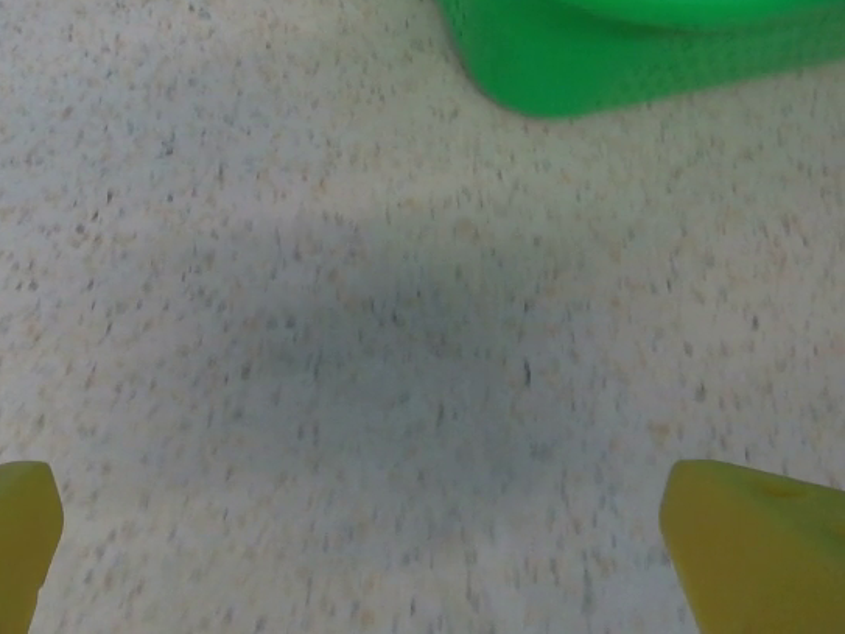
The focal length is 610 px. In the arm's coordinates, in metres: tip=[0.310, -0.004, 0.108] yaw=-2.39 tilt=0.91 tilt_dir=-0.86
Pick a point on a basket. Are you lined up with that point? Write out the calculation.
Basket: at (596, 3)
Spot straight below the gripper: (339, 524)
Gap right in the picture ~ 0.058 m
Gap up in the picture ~ 0.110 m
Picture right, in the arm's axes = (cos(yaw), sin(yaw)) = (cos(-2.39), sin(-2.39)) = (-0.731, -0.683)
Picture up, in the arm's axes = (-sin(yaw), cos(yaw)) = (0.683, -0.731)
Move = gap right * picture right + gap up * picture up = 0.058 * (-0.731, -0.683) + 0.110 * (0.683, -0.731) = (0.033, -0.120) m
New position = tip + move = (0.310, -0.004) + (0.033, -0.120) = (0.343, -0.124) m
Distance to move = sqrt(0.033**2 + (-0.120)**2) = 0.124 m
Lined up (within 0.02 m)? 0.124 >= 0.02, so no
